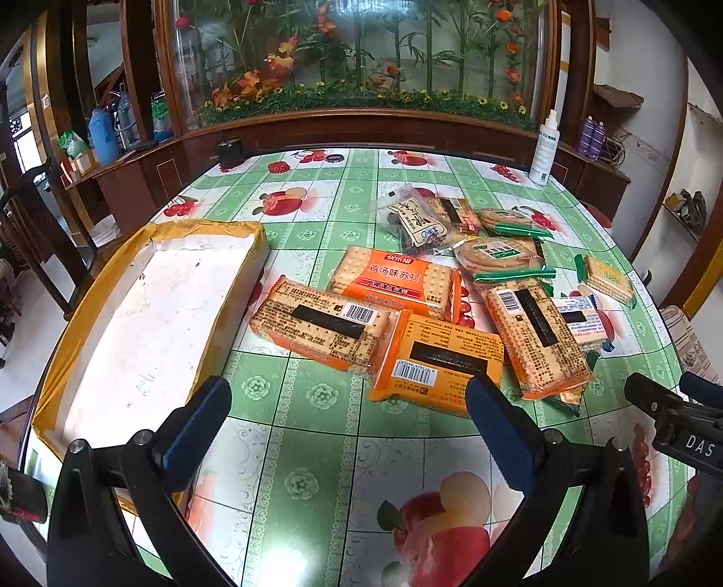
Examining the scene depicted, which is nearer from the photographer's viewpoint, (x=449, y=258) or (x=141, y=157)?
(x=449, y=258)

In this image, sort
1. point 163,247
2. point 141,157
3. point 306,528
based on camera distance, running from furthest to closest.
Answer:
1. point 141,157
2. point 163,247
3. point 306,528

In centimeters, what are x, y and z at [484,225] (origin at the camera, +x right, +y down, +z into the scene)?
(17.3, -8.9, 31.6)

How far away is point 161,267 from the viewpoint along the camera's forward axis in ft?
0.96

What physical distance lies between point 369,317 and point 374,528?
0.506 feet

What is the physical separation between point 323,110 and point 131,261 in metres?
1.06

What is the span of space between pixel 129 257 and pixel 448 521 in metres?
0.41

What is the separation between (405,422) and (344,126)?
119.2 cm

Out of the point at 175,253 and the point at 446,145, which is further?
the point at 446,145

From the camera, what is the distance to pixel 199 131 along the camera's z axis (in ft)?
3.39

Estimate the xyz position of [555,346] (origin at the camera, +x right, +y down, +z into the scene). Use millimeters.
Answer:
(154, 38, 162)

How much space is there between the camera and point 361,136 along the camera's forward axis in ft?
3.52

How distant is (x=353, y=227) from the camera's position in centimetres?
33.3

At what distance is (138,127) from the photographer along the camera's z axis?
3.103 ft

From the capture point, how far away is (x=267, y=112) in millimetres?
1021

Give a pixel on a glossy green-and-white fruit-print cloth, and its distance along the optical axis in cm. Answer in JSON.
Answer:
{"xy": [316, 456], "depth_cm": 16.1}

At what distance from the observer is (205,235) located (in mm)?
296

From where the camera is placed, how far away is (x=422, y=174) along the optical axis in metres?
0.45
